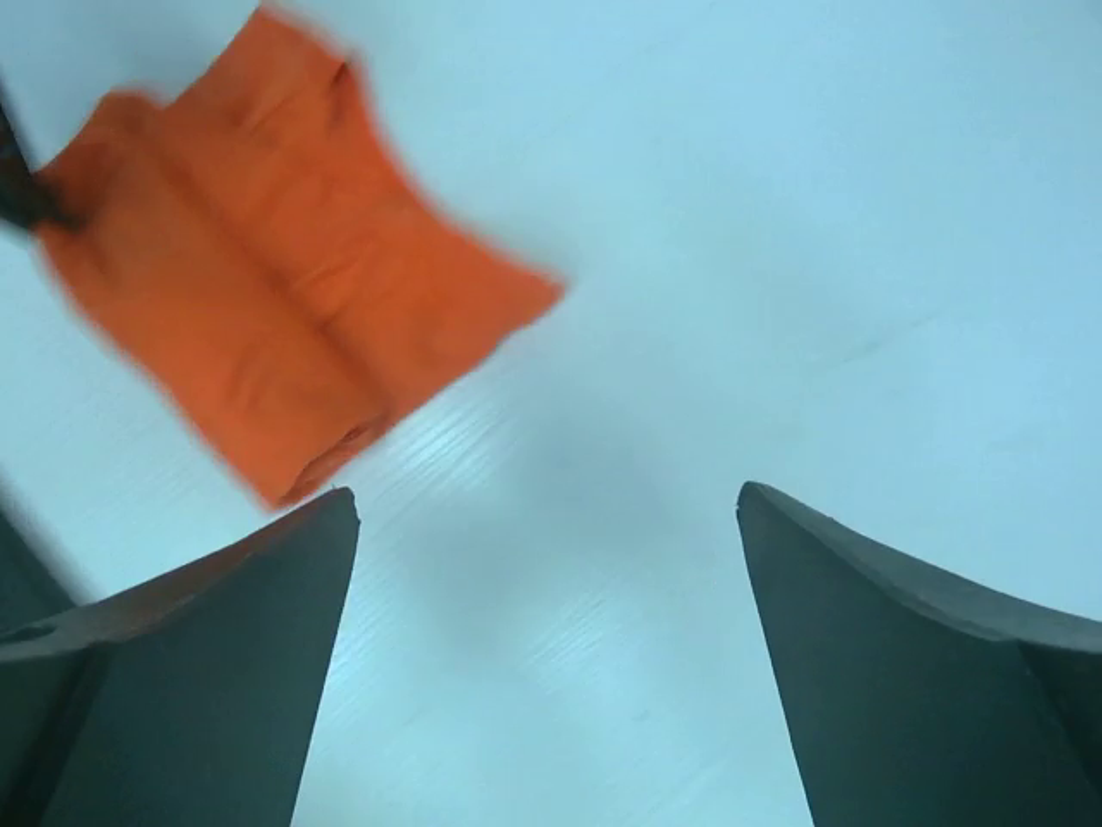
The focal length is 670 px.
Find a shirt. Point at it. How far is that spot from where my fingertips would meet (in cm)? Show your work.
Where the fingertips would meet: at (541, 492), depth ~ 14.9 cm
Shirt: at (276, 328), depth ~ 33.7 cm
Forward = object depth - fingertip depth = 33.7 - 14.9 = 18.8 cm
Right of the fingertips ~ -13.6 cm
Down from the fingertips ~ -6.1 cm
Straight-line distance = sqrt(forward**2 + right**2 + down**2) = sqrt(18.8**2 + (-13.6)**2 + (-6.1)**2) = 24.0 cm
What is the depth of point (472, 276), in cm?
37.1
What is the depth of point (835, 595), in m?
0.10
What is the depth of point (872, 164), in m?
0.41
